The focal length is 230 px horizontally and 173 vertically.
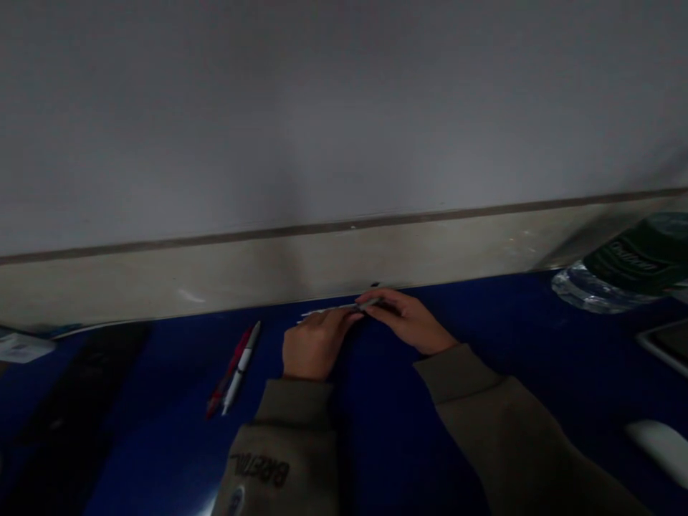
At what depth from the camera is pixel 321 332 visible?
26.9cm

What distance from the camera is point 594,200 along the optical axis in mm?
311

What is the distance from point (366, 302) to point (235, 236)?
20.9 cm

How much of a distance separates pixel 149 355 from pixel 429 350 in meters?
0.406

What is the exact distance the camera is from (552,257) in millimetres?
411

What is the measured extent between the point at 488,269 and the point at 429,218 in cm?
21.5

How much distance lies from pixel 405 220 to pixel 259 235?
17.3cm

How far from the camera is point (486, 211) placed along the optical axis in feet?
0.965

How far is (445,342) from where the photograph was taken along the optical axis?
0.289m

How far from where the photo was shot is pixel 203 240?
0.261 metres

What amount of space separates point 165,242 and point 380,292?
0.902 feet

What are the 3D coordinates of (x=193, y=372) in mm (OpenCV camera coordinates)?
(-226, 227, 343)

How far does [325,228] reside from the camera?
10.72 inches

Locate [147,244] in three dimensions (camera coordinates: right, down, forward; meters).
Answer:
(-0.219, -0.021, 0.258)

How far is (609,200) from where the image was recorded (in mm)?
315

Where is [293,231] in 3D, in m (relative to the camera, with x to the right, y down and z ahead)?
(-0.059, -0.041, 0.269)

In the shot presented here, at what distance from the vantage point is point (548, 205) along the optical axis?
304mm

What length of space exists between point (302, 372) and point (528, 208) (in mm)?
383
